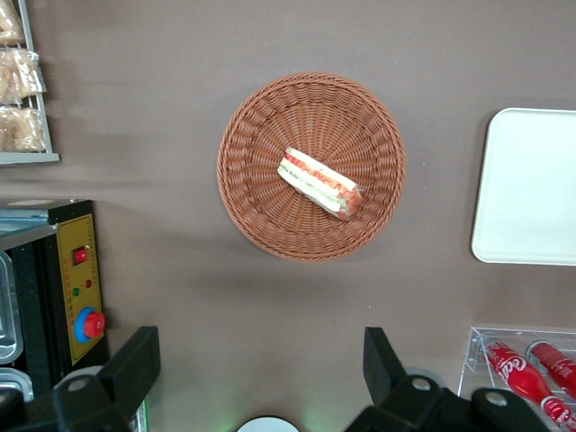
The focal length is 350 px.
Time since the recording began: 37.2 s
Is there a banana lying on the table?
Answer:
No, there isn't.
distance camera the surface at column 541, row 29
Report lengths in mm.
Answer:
552 mm.
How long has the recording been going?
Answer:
The recording has been going for 37.2 seconds.
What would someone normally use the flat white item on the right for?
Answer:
Holding or serving items
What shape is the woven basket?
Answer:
Round
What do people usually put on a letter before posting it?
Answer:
A postage stamp
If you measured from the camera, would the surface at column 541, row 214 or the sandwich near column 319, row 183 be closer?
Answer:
The sandwich near column 319, row 183.
